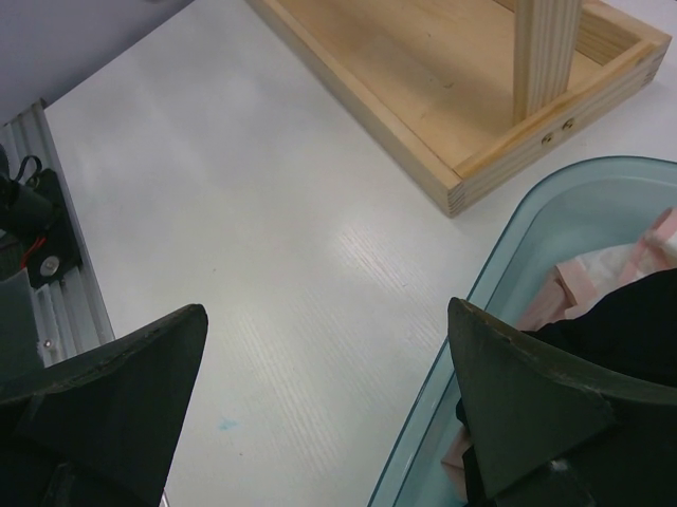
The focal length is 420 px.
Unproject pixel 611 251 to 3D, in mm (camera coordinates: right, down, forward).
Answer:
(204, -3, 311)

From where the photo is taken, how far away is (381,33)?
0.54 meters

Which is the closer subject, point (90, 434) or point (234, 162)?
point (90, 434)

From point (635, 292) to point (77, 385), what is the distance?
0.903 ft

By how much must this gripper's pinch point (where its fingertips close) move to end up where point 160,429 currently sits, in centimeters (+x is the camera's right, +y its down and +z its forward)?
(-4.3, 2.7, -3.9)

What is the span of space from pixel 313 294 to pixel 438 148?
0.20 meters

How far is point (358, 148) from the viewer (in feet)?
1.55

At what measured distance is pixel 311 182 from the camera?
471 mm

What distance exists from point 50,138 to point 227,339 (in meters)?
0.51

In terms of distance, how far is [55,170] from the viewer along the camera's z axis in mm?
621

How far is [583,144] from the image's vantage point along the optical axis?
397 millimetres

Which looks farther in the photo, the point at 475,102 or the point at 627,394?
the point at 475,102

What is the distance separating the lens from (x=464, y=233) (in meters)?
0.39

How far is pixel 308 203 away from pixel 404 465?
0.29 metres

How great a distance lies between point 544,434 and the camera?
0.260 feet

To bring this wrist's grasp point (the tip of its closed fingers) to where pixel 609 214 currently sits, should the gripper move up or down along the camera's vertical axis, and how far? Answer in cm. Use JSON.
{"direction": "up", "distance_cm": 5.0}

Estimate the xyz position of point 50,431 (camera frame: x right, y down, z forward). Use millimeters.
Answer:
(-49, 29, 69)

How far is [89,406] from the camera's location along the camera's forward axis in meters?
0.08

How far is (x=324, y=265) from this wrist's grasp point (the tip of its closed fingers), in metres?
0.27

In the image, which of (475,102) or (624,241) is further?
(475,102)

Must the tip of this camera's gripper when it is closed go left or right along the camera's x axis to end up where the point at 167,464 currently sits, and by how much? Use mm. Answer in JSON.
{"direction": "left", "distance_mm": 43}

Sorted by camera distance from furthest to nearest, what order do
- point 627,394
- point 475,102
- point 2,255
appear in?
point 2,255 > point 475,102 > point 627,394

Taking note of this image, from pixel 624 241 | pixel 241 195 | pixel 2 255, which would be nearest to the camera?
pixel 624 241

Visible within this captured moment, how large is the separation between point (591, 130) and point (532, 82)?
11.3 cm

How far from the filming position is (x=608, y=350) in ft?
0.77

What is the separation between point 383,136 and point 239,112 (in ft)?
0.74

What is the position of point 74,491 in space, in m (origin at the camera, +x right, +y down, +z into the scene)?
(-0.049, 0.043, 0.076)
